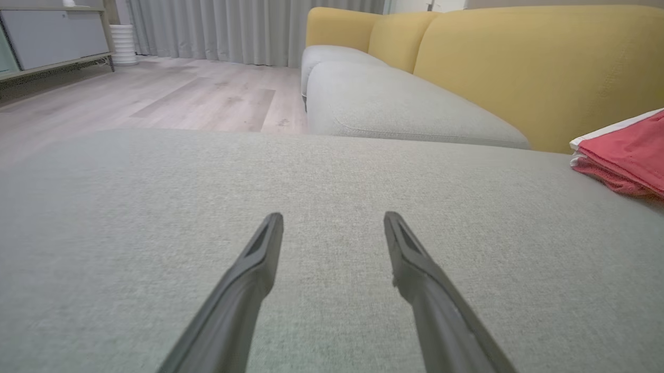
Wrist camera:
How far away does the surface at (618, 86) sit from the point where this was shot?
Estimated at 0.563 m.

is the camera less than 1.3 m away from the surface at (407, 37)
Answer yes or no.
no

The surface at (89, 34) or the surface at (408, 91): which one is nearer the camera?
The surface at (408, 91) sits closer.

